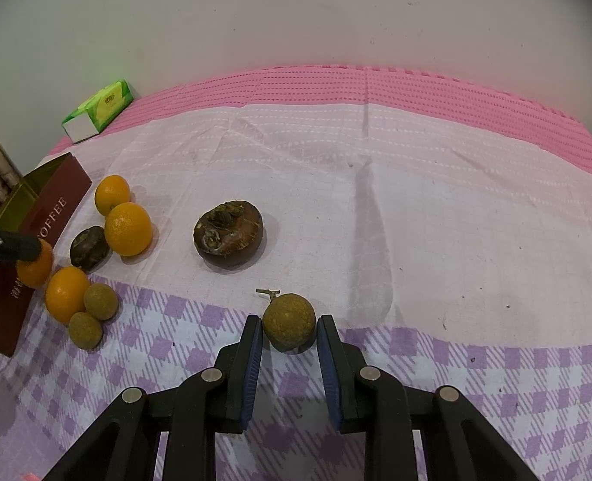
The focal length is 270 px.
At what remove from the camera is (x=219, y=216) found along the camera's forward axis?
0.15 m

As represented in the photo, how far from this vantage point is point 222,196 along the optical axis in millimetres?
193

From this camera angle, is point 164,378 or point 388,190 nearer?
point 164,378

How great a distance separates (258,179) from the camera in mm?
200

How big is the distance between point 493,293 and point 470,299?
19 mm

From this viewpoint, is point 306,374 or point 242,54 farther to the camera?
point 242,54

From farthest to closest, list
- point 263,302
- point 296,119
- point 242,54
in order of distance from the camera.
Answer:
1. point 242,54
2. point 296,119
3. point 263,302

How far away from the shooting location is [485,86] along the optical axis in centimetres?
29.8

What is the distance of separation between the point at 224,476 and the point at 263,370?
59 millimetres

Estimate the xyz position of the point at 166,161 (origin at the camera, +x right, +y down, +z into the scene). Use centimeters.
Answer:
(-13.0, -8.2, 24.0)

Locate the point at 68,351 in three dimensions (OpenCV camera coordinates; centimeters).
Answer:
(-16.2, 7.6, 12.5)

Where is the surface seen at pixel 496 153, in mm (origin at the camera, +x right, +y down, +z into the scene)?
(201, -90, 200)

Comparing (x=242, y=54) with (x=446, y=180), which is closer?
(x=446, y=180)

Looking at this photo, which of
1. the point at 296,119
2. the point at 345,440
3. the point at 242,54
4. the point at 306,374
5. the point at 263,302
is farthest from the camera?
the point at 242,54

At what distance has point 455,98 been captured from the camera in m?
0.27

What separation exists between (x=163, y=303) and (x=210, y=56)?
0.43m

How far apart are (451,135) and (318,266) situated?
201 millimetres

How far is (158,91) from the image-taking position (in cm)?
42.2

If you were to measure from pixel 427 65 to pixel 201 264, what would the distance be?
42.2 centimetres

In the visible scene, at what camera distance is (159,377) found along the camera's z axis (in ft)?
0.38

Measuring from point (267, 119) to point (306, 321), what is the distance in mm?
224

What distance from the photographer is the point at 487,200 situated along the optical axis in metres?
0.17

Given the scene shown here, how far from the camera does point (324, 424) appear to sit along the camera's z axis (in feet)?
0.32
